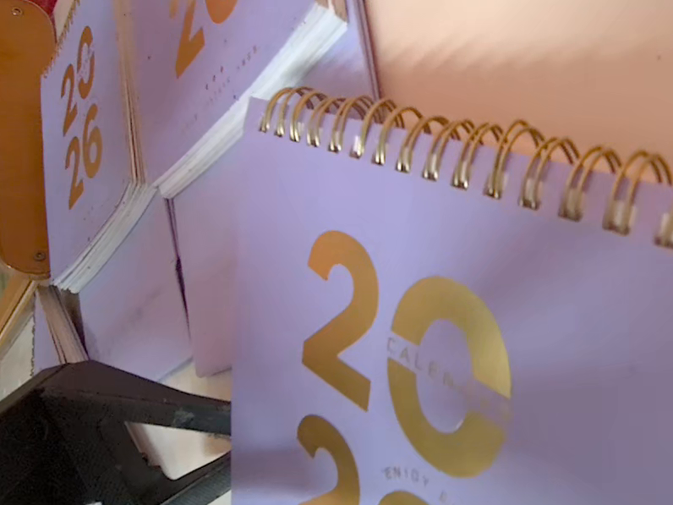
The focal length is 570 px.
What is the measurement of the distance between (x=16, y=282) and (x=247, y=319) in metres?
0.343

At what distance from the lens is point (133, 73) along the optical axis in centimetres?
30.1

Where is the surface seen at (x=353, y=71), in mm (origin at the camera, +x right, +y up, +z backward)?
(7, 48, -165)

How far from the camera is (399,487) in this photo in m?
0.128

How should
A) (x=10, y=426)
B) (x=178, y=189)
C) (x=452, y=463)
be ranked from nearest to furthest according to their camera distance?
(x=452, y=463), (x=10, y=426), (x=178, y=189)

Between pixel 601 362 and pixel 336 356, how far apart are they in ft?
0.244

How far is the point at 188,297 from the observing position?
10.73 inches

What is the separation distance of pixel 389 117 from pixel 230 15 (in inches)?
4.19

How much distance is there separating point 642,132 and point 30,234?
41.0cm

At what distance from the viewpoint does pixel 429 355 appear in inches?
4.67

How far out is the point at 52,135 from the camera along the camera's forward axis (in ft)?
1.363

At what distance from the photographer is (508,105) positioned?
12.4 centimetres

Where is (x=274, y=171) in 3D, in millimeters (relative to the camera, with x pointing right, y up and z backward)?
(-14, 20, -162)

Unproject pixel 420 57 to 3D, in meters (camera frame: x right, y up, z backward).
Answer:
(0.023, 0.048, -0.149)

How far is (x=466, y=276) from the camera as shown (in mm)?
108

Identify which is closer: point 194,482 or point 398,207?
point 398,207

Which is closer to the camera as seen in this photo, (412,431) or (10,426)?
(412,431)

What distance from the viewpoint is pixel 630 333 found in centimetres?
7.9

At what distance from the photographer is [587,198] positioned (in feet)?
0.279

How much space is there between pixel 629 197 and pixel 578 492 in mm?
47

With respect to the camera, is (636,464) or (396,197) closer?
(636,464)

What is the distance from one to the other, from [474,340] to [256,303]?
3.23 inches

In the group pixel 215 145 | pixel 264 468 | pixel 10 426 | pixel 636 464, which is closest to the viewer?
pixel 636 464
